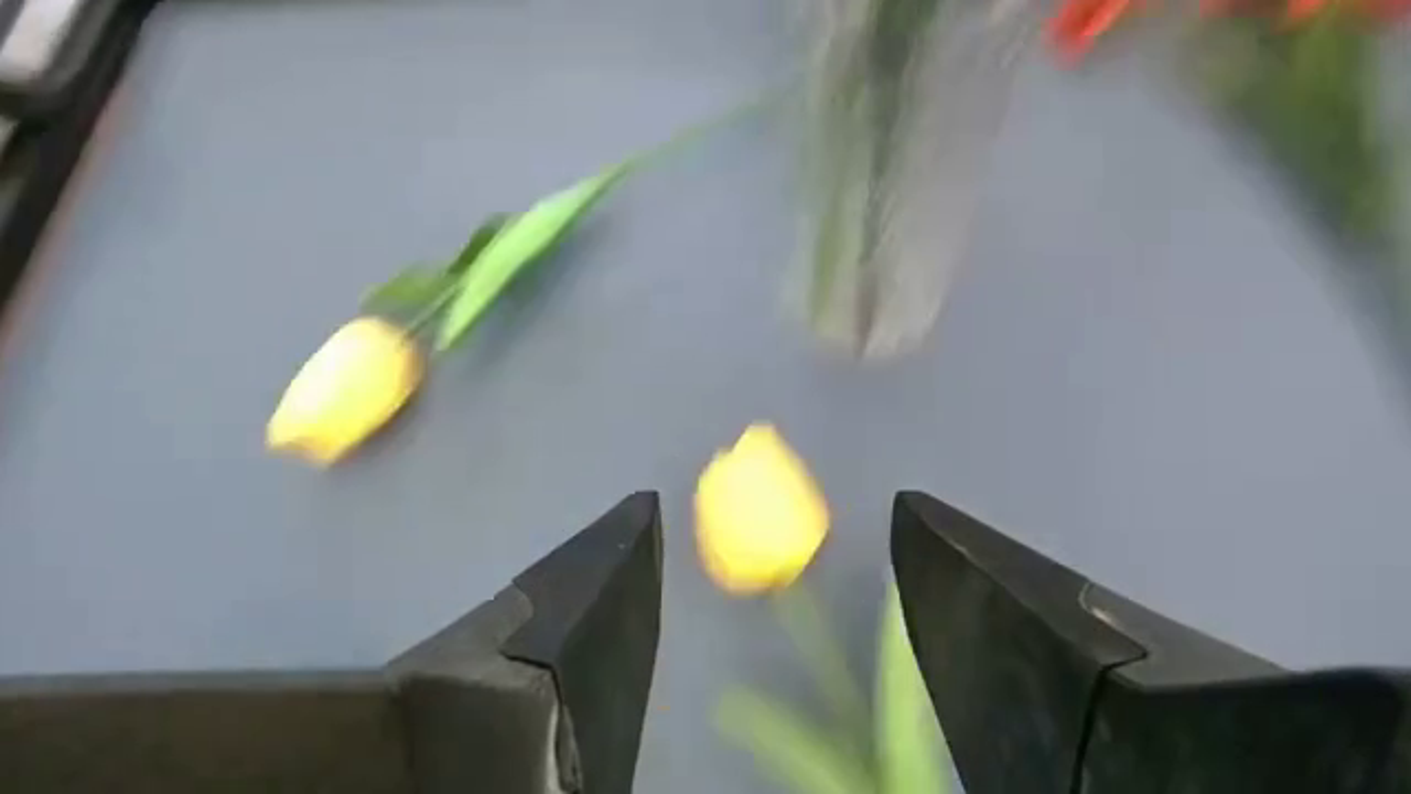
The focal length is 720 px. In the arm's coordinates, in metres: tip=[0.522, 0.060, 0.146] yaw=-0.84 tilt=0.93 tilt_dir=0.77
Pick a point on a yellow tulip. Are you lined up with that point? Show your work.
Yellow tulip: at (356, 384)
Where the gripper would land if lowered straight down: (767, 700)
Offset right in the picture ~ -0.141 m
Offset up in the picture ~ 0.098 m
Picture right, in the arm's axes = (cos(yaw), sin(yaw)) = (cos(-0.84), sin(-0.84)) = (0.667, -0.745)
Picture up, in the arm's axes = (-sin(yaw), cos(yaw)) = (0.745, 0.667)
Move = offset right * picture right + offset up * picture up = -0.141 * (0.667, -0.745) + 0.098 * (0.745, 0.667) = (-0.021, 0.170) m
Goal = tip + move = (0.522, 0.060) + (-0.021, 0.170) = (0.501, 0.230) m
Length of the move = sqrt((-0.021)**2 + 0.170**2) = 0.171 m
Lined up (within 0.02 m)? 0.171 >= 0.02, so no
